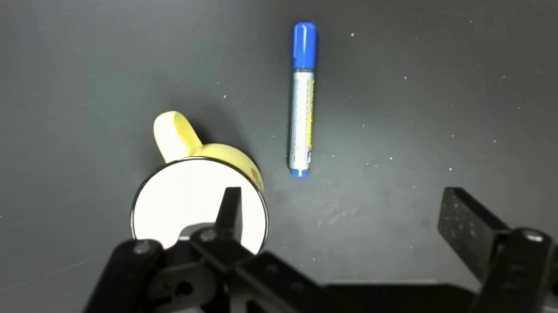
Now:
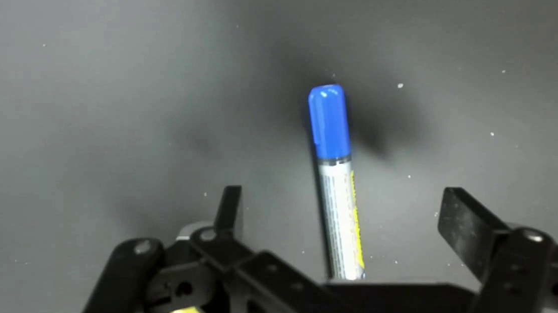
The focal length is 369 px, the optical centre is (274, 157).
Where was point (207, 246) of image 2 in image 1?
on the gripper
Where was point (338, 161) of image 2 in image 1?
[305, 70]
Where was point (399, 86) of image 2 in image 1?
[355, 35]
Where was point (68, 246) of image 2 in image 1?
[119, 101]
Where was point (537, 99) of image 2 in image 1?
[435, 60]
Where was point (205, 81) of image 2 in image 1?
[232, 7]
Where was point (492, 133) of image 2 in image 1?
[405, 77]
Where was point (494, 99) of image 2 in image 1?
[409, 55]
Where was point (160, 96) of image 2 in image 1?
[202, 11]
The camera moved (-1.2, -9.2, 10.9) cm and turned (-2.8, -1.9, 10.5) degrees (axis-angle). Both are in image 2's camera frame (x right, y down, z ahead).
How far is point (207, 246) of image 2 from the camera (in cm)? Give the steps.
In image 1: it moves with the camera, so can't triangulate
Depth ≈ 10.9 cm
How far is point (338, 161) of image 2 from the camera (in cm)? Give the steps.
In image 1: (305, 70)
Lens distortion: small
With the camera's turn undone = (305, 70) rotated by (2.8, 1.9, -10.5) degrees = (299, 45)
Parallax in y = 45 − 161 = -116 px
Pixels from centre = 45 − 157 = -112 px
Depth = (focal length × move down − pixels from centre × move ahead) / parallax = (369 × (-9.2) − (-112) × 10.9) / (-116) = (-3394.8 − (-1220.8)) / (-116) = -2174 / (-116) = 18.7 cm
